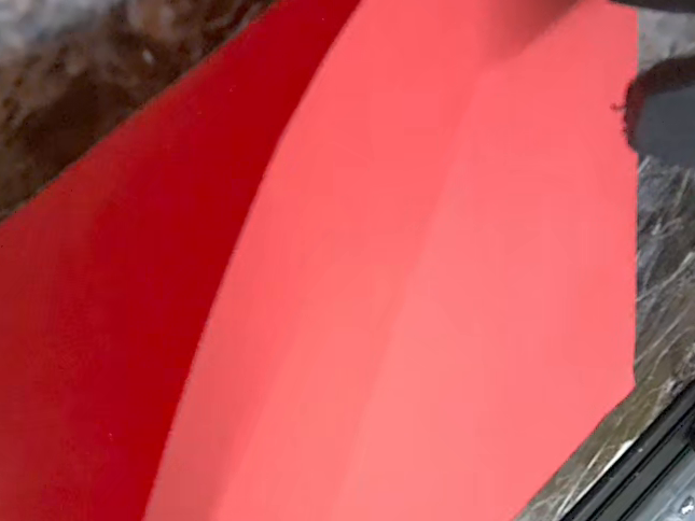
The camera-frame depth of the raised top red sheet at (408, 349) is 16.8 centimetres.
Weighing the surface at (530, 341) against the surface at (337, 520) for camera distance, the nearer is the surface at (337, 520).
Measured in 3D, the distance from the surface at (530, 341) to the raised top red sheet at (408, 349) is 5.2 centimetres.
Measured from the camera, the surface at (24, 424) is 10.3 centimetres away.
